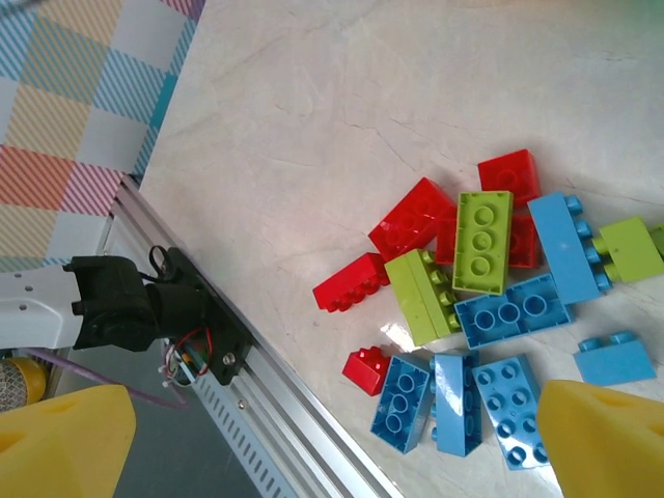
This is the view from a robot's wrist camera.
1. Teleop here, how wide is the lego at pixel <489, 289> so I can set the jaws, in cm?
It's about 3.4 cm across.
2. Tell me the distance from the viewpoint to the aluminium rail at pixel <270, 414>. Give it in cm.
I'd say 41.1 cm.
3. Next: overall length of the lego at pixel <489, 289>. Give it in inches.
My estimate is 2.6 in.
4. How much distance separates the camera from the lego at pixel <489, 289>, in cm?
It's roughly 25.8 cm from the lens.
